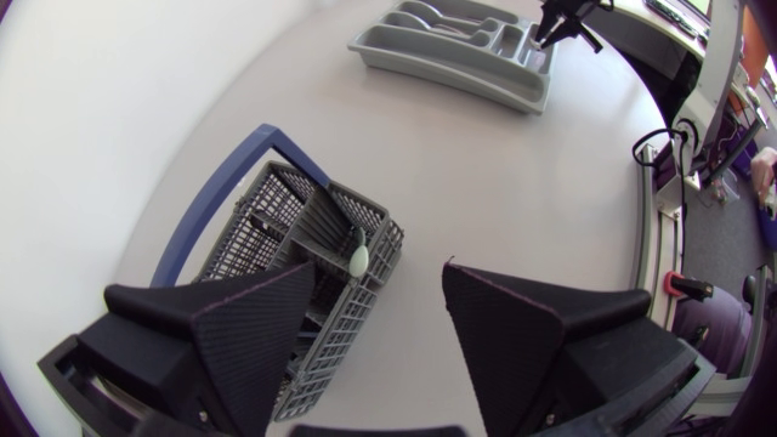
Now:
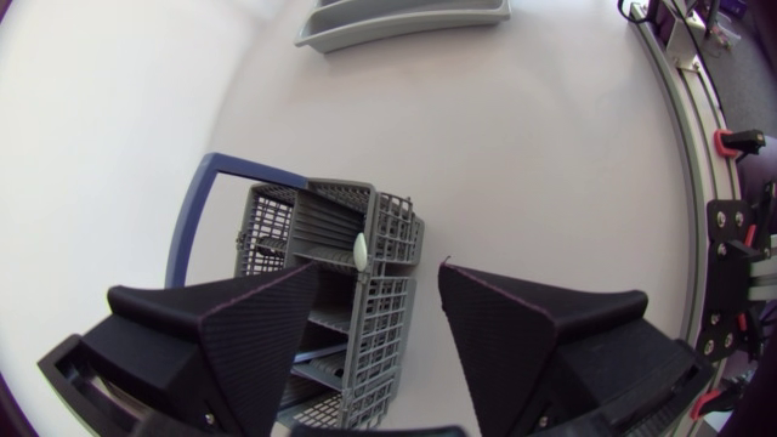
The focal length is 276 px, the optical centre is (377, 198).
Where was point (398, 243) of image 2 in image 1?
[383, 264]
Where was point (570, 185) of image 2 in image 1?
[532, 269]
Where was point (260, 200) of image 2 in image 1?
[270, 176]
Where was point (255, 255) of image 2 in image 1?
[245, 223]
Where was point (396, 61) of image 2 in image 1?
[429, 105]
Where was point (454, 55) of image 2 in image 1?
[481, 123]
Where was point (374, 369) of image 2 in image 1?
[326, 362]
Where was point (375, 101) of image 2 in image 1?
[398, 132]
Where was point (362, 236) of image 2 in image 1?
[365, 249]
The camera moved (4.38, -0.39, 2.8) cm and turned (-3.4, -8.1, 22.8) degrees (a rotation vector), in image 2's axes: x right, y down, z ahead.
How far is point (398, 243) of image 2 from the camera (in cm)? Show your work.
Same point in image 1: (383, 264)
Lens distortion: small
Without the rotation = (383, 264) rotated by (3.4, 8.1, -22.8) degrees = (443, 233)
Disparity in x = 443 - 398 = 45 px
Pixels from centre = 443 - 377 = 66 px
Depth = (focal length * move right - pixels from centre * move ahead) / disparity = (276 * 4.38 - 66 * 2.8) / 45 = (1208.88 - 184.8) / 45 = 1024.08 / 45 = 22.8 cm
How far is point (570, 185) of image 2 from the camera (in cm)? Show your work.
Same point in image 1: (532, 269)
Lens distortion: too large to triangulate
Depth by eye ≈ 22.4 cm
